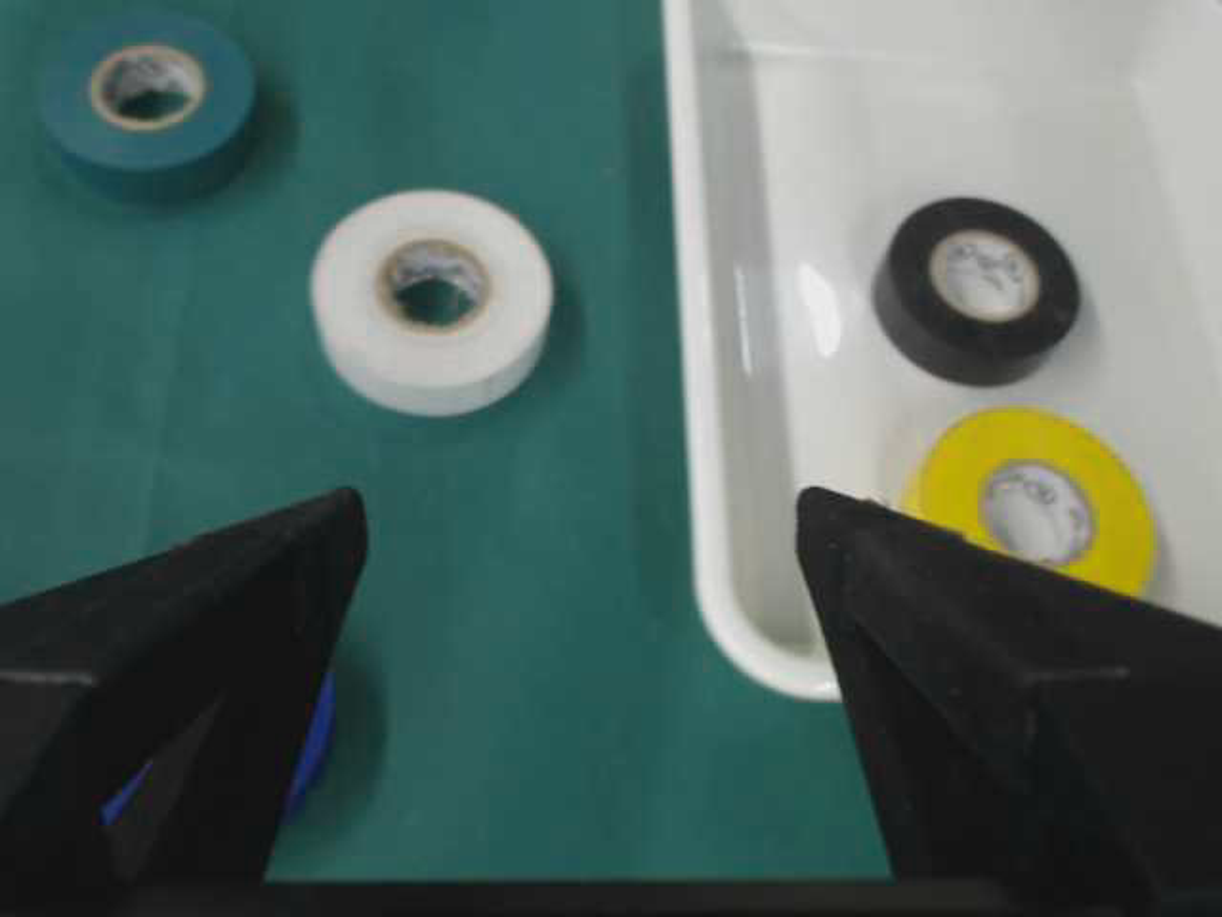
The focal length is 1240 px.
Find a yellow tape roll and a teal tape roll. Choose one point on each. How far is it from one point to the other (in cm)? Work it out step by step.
Yellow tape roll: pixel (1016, 478), depth ≈ 39.0 cm
Teal tape roll: pixel (146, 90), depth ≈ 43.5 cm
Gap in the image plane ≈ 32.1 cm
Depth gap = 43.5 − 39.0 = 4.5 cm
Straight-line distance = √(gap in the image plane² + depth gap²) = √(32.1² + 4.5²) = 32.4 cm
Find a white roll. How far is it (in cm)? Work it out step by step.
Position in the image: (413, 363)
Opposite edges: (314, 303), (550, 303)
Size in the image = 550 − 314 = 236 px
Real size ≈ 7.4 cm
Distance from the camera = focal length × real size / size in the image = 1240 × 7.4 / 236 = 38.9 cm
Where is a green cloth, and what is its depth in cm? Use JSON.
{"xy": [545, 717], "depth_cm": 35.1}
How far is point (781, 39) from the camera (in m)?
0.475
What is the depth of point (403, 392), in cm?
38.2
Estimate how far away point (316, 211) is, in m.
0.422
